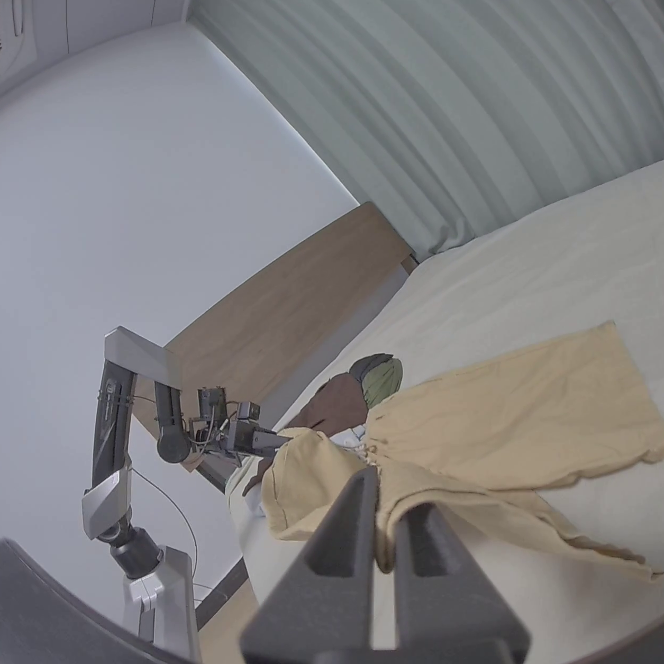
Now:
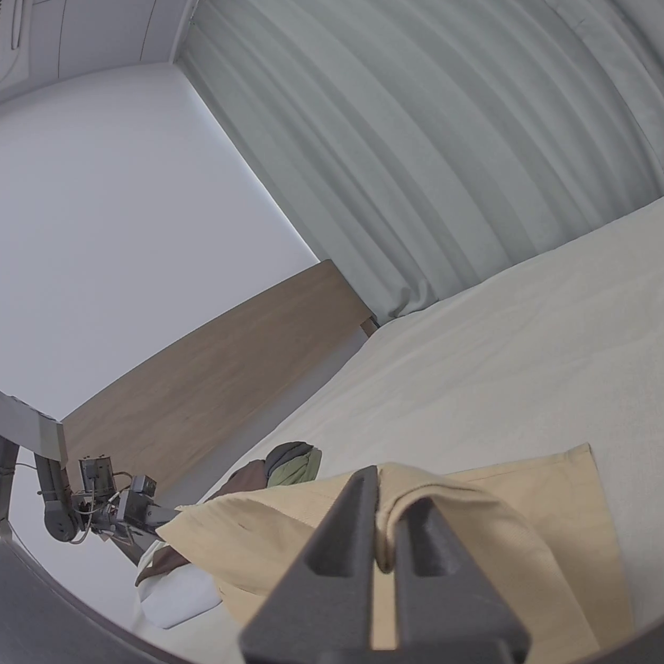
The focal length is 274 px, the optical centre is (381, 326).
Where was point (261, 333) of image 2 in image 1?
[316, 272]
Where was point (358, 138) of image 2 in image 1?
[397, 86]
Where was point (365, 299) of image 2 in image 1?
[406, 238]
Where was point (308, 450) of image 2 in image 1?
[390, 358]
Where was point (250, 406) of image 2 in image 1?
[314, 337]
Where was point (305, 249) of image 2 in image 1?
[346, 194]
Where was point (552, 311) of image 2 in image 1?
[582, 243]
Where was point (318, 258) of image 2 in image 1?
[358, 201]
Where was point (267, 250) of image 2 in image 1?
[311, 196]
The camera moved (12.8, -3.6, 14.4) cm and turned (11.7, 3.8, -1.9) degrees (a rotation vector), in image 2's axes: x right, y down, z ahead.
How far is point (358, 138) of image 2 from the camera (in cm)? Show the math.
Same point in image 1: (397, 86)
Lens distortion: too large to triangulate
Estimated depth ≈ 103.8 cm
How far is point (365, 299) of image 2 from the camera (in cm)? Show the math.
Same point in image 1: (406, 238)
Lens distortion: small
Corrected for the turn = (406, 238) rotated by (-11.7, -3.8, 1.9) degrees = (389, 297)
Parallax in x = 389 - 365 = 24 px
Pixels from centre = 389 - 381 = 8 px
Depth = (focal length * move right - pixels from centre * move ahead) / parallax = (274 * 12.8 - 8 * 14.4) / 24 = (3507.2 - 115.2) / 24 = 3392 / 24 = 141.3 cm
